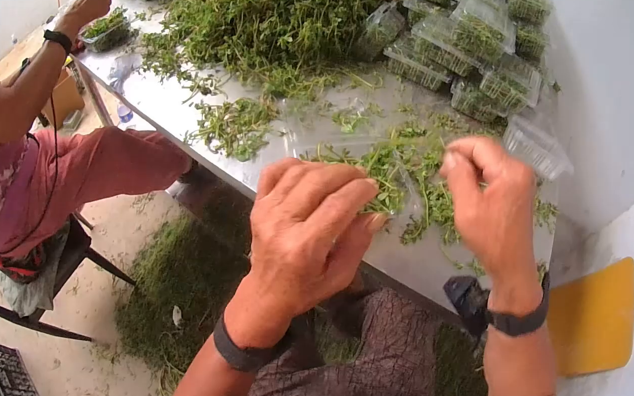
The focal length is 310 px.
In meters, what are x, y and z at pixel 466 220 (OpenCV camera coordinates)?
(0.105, 0.017, 0.200)

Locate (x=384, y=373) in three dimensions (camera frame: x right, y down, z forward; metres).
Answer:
(0.103, 0.287, 0.436)

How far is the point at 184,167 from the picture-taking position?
3.003 feet

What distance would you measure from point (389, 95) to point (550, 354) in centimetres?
45.3

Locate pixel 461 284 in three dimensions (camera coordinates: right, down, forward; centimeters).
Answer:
(13.4, 8.3, 25.9)

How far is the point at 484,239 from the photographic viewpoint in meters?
0.19

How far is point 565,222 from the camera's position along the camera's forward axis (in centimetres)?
92.7

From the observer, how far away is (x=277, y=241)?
18.9 centimetres

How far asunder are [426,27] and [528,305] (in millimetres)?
452

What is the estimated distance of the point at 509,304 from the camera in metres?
0.20

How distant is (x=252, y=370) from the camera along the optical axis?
253 millimetres

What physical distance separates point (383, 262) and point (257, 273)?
17.5 centimetres

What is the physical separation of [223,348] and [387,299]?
344mm

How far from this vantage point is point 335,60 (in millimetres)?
518

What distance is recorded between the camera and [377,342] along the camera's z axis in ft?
1.57

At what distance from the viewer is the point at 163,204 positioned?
1158mm
